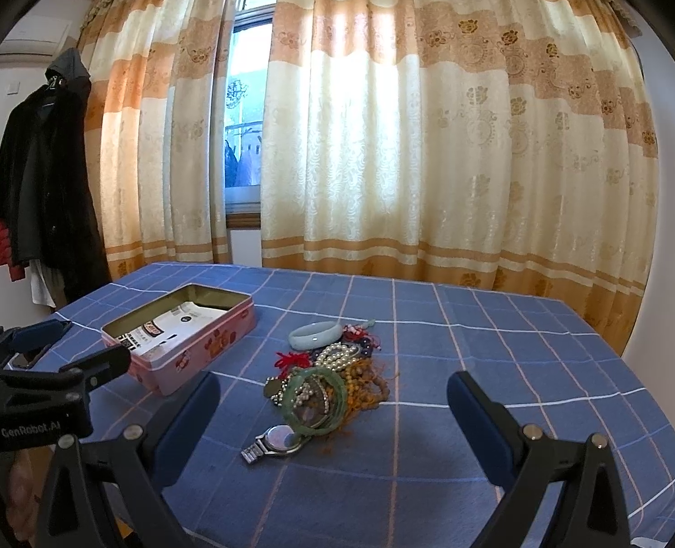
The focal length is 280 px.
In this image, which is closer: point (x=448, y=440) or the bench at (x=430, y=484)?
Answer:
The bench at (x=430, y=484) is closest.
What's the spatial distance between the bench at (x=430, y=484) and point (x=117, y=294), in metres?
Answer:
Straight line: 0.669 meters.
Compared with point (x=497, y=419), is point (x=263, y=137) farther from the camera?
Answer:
Yep
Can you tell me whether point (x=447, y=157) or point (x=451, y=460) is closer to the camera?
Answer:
Should be point (x=451, y=460).
